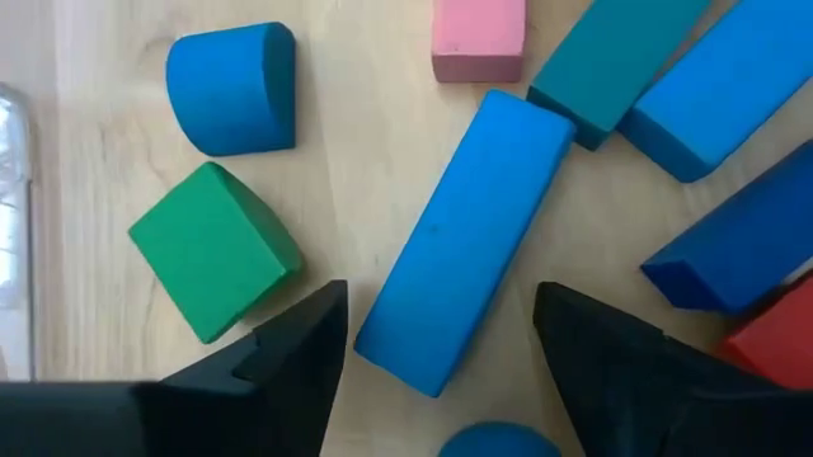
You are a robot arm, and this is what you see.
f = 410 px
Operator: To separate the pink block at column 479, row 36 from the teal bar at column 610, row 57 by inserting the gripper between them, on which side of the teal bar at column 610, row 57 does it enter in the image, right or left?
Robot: left
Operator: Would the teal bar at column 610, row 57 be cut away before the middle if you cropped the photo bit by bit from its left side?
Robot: no
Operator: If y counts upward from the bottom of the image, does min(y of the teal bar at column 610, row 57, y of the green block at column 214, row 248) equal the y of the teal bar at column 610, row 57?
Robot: no
